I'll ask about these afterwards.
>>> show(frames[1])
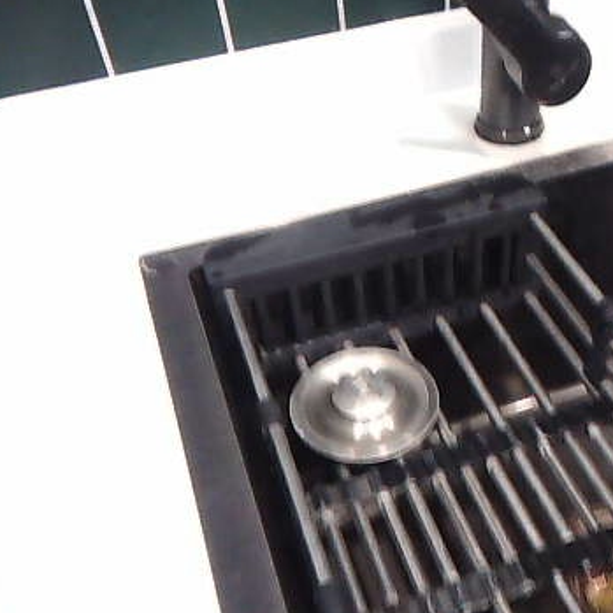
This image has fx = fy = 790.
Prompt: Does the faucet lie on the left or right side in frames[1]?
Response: right

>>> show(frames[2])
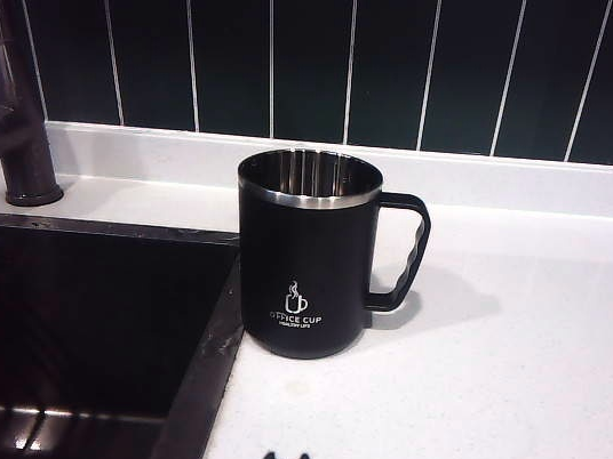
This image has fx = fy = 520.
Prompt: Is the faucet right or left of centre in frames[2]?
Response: left

